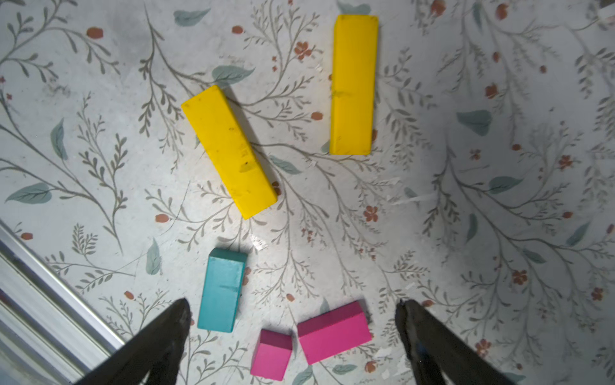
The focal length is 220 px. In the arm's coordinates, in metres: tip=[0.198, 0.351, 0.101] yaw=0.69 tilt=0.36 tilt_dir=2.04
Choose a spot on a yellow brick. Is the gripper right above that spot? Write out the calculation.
Yellow brick: at (208, 111)
Where the gripper would land: (292, 239)
Error right in the picture ≈ -0.060 m
Error up in the picture ≈ 0.095 m
Picture right, in the arm's axes = (cos(yaw), sin(yaw)) = (cos(0.69), sin(0.69)) = (0.771, 0.637)
Picture up, in the arm's axes = (-sin(yaw), cos(yaw)) = (-0.637, 0.771)
Move = error right × picture right + error up × picture up = -0.060 × (0.771, 0.637) + 0.095 × (-0.637, 0.771) = (-0.107, 0.035) m
Goal = tip + move = (0.198, 0.351) + (-0.107, 0.035) = (0.091, 0.386) m
Length of the move = √((-0.107)² + 0.035²) = 0.113 m
Lined up (within 0.02 m)? 0.113 ≥ 0.02, so no
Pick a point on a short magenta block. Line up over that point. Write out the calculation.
Short magenta block: at (334, 332)
Where the gripper would land: (292, 239)
Error right in the picture ≈ 0.037 m
Error up in the picture ≈ -0.075 m
Picture right, in the arm's axes = (cos(yaw), sin(yaw)) = (cos(0.69), sin(0.69)) = (0.771, 0.637)
Picture up, in the arm's axes = (-sin(yaw), cos(yaw)) = (-0.637, 0.771)
Move = error right × picture right + error up × picture up = 0.037 × (0.771, 0.637) + (-0.075) × (-0.637, 0.771) = (0.076, -0.034) m
Goal = tip + move = (0.198, 0.351) + (0.076, -0.034) = (0.274, 0.317) m
Length of the move = √(0.076² + (-0.034)²) = 0.083 m
Already lined up (within 0.02 m)? 0.083 ≥ 0.02, so no
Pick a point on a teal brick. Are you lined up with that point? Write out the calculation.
Teal brick: at (227, 262)
Where the gripper would land: (292, 239)
Error right in the picture ≈ -0.051 m
Error up in the picture ≈ -0.012 m
Picture right, in the arm's axes = (cos(yaw), sin(yaw)) = (cos(0.69), sin(0.69)) = (0.771, 0.637)
Picture up, in the arm's axes = (-sin(yaw), cos(yaw)) = (-0.637, 0.771)
Move = error right × picture right + error up × picture up = -0.051 × (0.771, 0.637) + (-0.012) × (-0.637, 0.771) = (-0.032, -0.042) m
Goal = tip + move = (0.198, 0.351) + (-0.032, -0.042) = (0.166, 0.309) m
Length of the move = √((-0.032)² + (-0.042)²) = 0.053 m
Lined up (within 0.02 m)? 0.053 ≥ 0.02, so no
